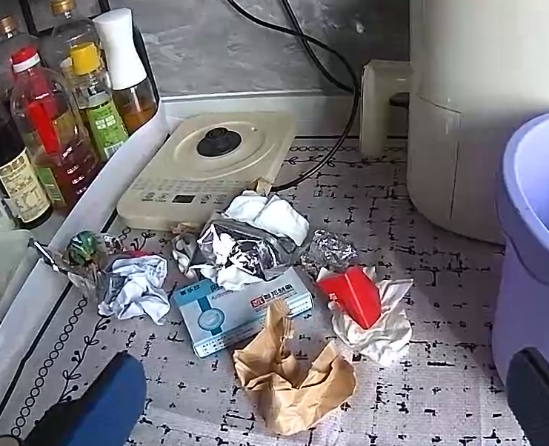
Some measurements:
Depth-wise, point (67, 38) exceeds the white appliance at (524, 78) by 25.3 cm.
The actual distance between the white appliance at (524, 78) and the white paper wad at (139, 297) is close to 35.3 cm.
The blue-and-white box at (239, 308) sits 36.5 cm from the camera.
